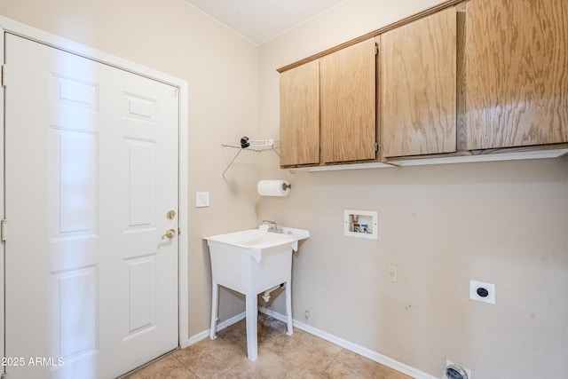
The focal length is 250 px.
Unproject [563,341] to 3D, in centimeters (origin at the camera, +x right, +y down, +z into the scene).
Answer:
(137, 75, 123)

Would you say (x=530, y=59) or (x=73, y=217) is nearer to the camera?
(x=530, y=59)

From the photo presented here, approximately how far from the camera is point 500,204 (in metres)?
1.37

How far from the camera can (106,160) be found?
1.55 meters

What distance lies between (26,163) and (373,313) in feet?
7.52

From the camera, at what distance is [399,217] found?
5.57 feet

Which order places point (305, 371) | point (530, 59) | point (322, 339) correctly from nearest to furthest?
1. point (530, 59)
2. point (305, 371)
3. point (322, 339)

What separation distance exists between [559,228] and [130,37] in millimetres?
2692

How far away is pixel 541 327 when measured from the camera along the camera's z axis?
1.28m

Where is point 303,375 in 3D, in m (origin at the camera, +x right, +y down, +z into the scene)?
(0.13, 1.23, 1.67)

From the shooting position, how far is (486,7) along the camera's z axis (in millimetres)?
1169

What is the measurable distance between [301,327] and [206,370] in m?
0.85

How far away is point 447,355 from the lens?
5.00 feet

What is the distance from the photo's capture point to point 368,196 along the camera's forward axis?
72.4 inches

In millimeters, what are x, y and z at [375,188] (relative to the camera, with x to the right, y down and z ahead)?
(662, -6, 1806)

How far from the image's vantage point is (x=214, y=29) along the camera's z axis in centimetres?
215

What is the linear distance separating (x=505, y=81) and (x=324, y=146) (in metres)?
0.97

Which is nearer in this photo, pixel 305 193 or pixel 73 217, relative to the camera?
pixel 73 217

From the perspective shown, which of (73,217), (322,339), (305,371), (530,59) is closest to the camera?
(530,59)

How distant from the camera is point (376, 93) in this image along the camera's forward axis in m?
1.54

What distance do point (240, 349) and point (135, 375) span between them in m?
0.70

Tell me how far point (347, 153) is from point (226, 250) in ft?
3.72

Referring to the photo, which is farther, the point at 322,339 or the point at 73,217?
the point at 322,339
